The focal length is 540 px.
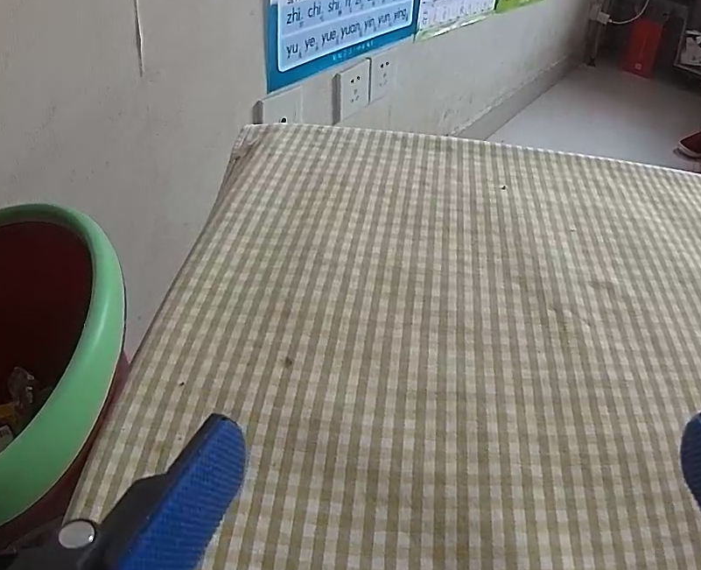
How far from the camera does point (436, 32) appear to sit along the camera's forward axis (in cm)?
100.6

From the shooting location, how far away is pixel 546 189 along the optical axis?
423mm

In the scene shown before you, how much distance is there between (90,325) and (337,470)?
0.15m

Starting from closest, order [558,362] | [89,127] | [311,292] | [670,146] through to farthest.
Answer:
[558,362]
[311,292]
[89,127]
[670,146]

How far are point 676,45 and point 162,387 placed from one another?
2585 mm

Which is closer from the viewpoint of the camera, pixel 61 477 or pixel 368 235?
pixel 61 477

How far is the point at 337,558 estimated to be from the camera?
208mm

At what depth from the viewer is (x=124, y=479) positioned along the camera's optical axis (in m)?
0.23

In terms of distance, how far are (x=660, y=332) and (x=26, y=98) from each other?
1.847 feet

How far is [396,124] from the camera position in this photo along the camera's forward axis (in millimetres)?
1044

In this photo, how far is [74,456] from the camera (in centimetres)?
23.7

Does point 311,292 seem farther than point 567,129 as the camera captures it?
No

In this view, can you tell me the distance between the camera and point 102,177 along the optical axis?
0.55 m

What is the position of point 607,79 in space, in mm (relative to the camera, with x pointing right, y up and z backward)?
(1061, 882, -1975)

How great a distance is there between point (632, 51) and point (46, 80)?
7.798 feet

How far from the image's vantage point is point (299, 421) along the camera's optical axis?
26.0cm

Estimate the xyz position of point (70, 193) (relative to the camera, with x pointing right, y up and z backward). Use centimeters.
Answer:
(-30.5, 9.1, -51.6)

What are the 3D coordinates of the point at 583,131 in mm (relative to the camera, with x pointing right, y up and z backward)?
(729, 493, -1553)

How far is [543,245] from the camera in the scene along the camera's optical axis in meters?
0.36

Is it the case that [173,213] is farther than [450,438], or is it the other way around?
[173,213]

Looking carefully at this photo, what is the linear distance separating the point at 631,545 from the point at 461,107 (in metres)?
1.22

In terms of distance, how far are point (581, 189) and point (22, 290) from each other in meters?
0.48

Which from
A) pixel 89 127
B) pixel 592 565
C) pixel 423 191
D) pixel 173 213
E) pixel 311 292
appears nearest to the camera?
pixel 592 565
